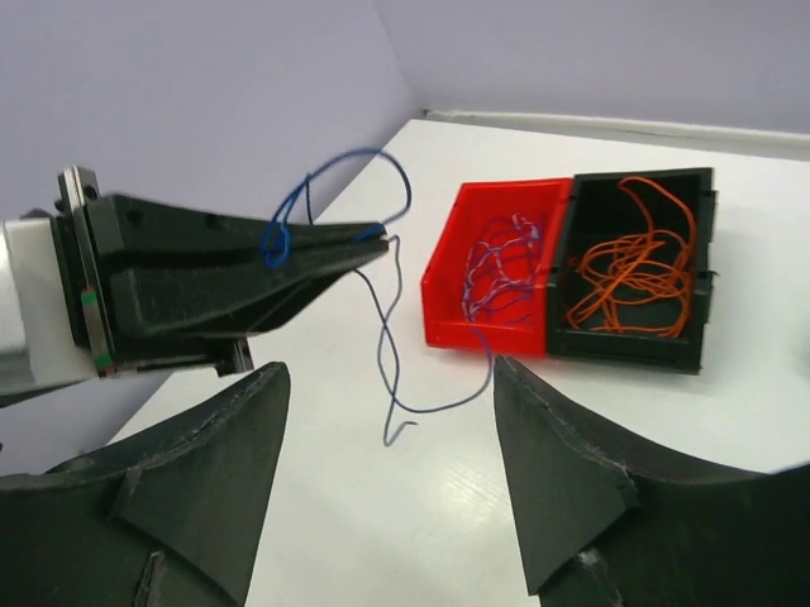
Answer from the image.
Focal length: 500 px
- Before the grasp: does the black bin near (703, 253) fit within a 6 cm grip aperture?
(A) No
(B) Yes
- (A)
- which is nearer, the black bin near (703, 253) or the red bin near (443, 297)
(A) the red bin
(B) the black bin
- (B)
